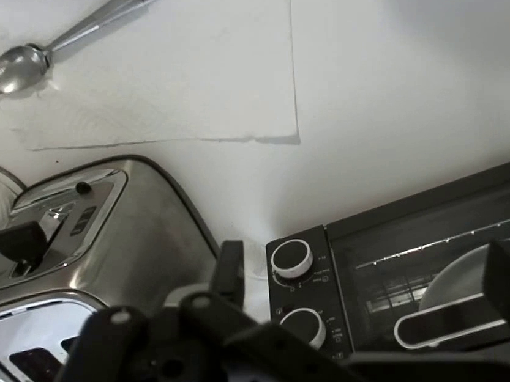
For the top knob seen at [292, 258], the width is forty-one millimetres.
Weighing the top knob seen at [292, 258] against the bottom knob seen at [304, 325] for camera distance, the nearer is the bottom knob.
